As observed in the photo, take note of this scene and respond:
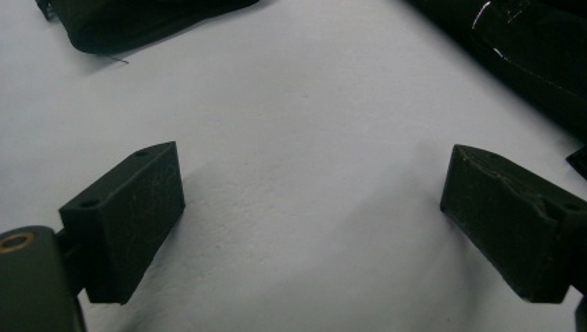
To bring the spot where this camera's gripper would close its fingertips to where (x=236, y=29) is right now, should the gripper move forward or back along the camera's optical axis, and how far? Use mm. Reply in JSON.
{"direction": "forward", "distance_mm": 25}

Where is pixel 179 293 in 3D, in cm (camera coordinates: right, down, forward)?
(-3.3, 3.7, 8.7)

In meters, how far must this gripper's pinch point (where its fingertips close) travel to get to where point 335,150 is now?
0.01

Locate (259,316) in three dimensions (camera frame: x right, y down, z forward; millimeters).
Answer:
(-10, 43, 85)

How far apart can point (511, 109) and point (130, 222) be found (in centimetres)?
13.8

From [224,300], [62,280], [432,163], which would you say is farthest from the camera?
[432,163]

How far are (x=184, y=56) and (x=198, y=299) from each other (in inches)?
3.75

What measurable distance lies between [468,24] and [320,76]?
72mm

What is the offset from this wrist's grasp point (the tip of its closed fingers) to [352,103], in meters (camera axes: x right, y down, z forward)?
(0.018, -0.020, 0.010)

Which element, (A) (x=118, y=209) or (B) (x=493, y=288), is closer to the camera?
(A) (x=118, y=209)

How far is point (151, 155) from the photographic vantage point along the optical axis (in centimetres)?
7.8

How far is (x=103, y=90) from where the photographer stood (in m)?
0.12

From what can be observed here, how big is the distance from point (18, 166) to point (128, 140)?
37 mm

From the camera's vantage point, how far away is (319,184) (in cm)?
10.3

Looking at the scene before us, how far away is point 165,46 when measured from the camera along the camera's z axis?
0.419 ft

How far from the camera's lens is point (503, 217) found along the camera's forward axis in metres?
0.07

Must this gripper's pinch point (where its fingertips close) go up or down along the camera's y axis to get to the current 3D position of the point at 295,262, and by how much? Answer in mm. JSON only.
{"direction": "down", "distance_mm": 34}

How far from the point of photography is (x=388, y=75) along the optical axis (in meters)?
0.12

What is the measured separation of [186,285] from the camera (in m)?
0.09

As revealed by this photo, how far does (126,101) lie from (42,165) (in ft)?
0.12

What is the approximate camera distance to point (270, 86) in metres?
0.12

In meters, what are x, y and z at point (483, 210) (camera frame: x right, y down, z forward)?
(0.046, 0.011, 0.072)

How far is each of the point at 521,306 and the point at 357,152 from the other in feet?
0.22

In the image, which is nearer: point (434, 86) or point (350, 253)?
point (350, 253)

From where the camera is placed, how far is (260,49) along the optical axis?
0.421ft

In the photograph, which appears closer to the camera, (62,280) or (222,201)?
(62,280)

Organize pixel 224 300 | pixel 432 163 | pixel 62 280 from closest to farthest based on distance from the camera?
pixel 62 280 < pixel 224 300 < pixel 432 163
